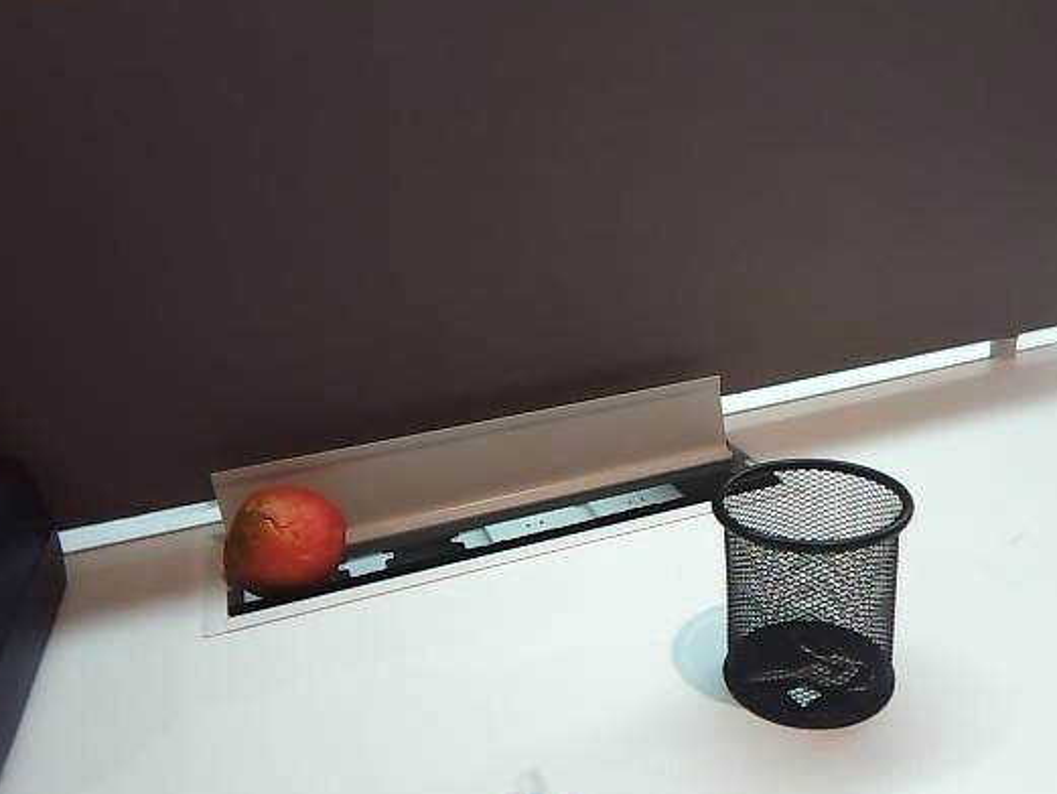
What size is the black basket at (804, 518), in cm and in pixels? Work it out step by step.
Physical size ≈ 12.9 cm
Opposite edges: (790, 724), (817, 459)
Size in pixels = √((817 - 790)² + (724 - 459)²) = 266 px
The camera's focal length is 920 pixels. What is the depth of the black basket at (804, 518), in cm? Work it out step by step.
Distance = focal length × physical size / size in pixels = 920 × 12.9 / 266 = 44.6 cm
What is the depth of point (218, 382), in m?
0.609
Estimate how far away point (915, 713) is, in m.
0.431
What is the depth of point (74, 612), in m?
0.567
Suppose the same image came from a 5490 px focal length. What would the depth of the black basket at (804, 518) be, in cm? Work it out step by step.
Distance = focal length × physical size / size in pixels = 5490 × 12.9 / 266 = 266.2 cm
